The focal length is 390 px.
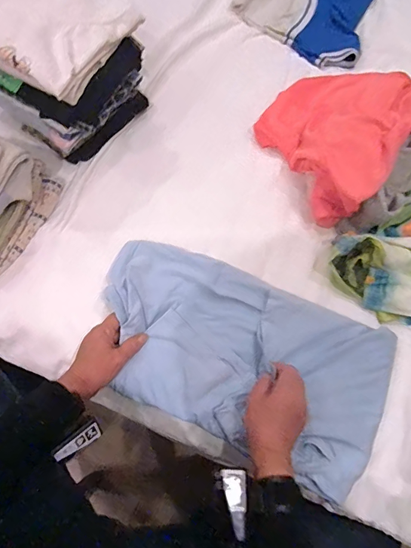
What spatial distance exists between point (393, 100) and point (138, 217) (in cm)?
47.5

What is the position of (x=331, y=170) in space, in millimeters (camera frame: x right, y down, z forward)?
(191, -159, 622)

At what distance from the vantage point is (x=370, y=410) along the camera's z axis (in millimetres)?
532

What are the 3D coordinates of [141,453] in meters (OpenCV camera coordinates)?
(-0.164, 0.457, 0.974)

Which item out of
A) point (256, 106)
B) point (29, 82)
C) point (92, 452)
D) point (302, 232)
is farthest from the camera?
point (92, 452)

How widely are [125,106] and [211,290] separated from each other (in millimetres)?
385

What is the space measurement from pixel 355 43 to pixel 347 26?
0.05m

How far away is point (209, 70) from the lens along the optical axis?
0.78m

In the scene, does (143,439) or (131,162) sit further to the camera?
(143,439)

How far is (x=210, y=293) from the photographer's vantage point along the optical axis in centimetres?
59.6

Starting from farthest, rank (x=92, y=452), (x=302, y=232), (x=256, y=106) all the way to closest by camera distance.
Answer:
(x=92, y=452)
(x=256, y=106)
(x=302, y=232)

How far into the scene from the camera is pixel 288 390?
19.83 inches

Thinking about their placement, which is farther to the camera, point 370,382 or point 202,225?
point 202,225

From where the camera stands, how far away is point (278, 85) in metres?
0.78

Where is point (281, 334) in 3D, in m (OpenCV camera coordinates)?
(0.108, 0.088, 0.575)

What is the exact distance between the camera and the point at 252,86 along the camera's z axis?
77.6cm

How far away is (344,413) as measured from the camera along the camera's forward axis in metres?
0.53

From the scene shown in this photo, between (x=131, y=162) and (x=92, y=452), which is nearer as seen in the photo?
(x=131, y=162)

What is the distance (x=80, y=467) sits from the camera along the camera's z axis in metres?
0.93

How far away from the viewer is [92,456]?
3.095 ft

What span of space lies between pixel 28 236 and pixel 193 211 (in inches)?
10.98

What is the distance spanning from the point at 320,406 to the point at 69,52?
593 mm

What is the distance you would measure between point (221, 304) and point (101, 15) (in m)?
0.46
